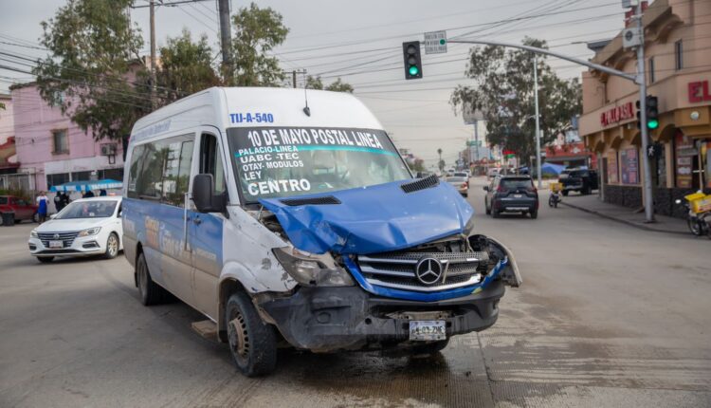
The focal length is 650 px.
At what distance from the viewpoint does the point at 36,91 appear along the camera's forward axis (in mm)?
46094

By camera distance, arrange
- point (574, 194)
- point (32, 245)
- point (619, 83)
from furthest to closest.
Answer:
1. point (574, 194)
2. point (619, 83)
3. point (32, 245)

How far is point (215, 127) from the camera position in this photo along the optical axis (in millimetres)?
6129

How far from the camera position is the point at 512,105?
5831 centimetres

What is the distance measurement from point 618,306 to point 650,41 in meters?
20.8

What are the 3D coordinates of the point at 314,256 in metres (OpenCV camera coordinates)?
(-0.30, 0.39, 4.75)

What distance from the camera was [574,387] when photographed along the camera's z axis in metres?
5.06

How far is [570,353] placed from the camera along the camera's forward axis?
239 inches

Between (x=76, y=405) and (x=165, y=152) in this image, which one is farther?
(x=165, y=152)

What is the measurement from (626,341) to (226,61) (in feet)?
88.9

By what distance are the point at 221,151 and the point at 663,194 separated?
22.3 meters

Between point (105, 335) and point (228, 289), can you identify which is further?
point (105, 335)

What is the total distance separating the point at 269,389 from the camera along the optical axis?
5.16m

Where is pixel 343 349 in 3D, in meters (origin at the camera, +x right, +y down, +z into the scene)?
(-0.09, 1.10, 4.92)

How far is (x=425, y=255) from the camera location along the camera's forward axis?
4.86m

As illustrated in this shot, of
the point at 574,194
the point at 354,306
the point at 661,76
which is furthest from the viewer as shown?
the point at 574,194

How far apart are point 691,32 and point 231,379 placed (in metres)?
22.0

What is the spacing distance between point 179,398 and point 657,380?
380 cm

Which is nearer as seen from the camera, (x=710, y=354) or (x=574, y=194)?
(x=710, y=354)

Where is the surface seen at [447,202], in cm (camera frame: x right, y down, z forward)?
(77, -1, 540)

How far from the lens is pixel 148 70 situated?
3356 cm

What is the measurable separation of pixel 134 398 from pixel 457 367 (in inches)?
106

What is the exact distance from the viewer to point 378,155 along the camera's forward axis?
21.4 ft
